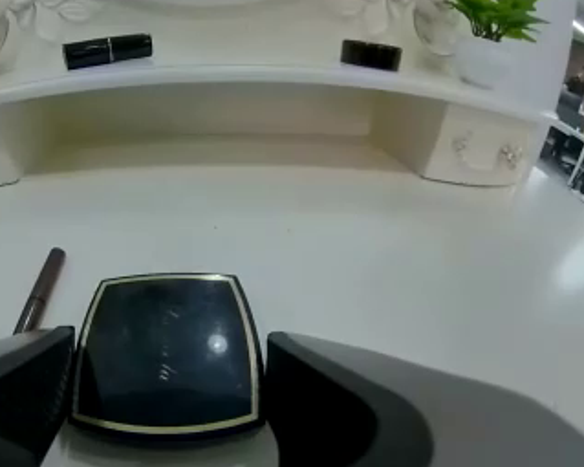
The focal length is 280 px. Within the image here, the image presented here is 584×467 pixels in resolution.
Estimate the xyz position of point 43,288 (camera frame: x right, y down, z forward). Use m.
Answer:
(-0.116, 0.032, 0.096)

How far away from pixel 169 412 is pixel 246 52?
298 millimetres

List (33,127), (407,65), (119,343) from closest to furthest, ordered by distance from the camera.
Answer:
(119,343), (33,127), (407,65)

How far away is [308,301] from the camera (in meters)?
0.145

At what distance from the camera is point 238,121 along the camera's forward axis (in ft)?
0.935

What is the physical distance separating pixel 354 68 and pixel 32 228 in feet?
0.869

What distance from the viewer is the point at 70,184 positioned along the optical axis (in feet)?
0.567

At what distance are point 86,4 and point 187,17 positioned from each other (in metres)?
0.105

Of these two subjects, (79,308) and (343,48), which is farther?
(343,48)

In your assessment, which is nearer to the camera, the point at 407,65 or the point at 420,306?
the point at 420,306

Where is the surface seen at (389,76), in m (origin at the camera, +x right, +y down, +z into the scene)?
(0.081, -0.114, 0.203)

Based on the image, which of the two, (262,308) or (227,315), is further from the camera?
(262,308)

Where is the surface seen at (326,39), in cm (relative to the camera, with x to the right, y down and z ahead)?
(5.1, -20.0, 26.8)

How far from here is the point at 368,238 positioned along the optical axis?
7.66 inches

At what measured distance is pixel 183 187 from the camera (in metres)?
0.199

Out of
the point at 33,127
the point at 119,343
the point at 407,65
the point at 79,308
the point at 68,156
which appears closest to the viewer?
the point at 119,343

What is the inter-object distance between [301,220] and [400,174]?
13.8 centimetres

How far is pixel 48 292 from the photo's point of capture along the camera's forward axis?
99mm

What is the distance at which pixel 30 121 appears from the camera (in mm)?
159

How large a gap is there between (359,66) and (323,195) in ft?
0.349

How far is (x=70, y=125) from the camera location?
221 mm

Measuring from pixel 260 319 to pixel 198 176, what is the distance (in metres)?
0.136

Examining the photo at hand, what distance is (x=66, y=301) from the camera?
10.3 centimetres
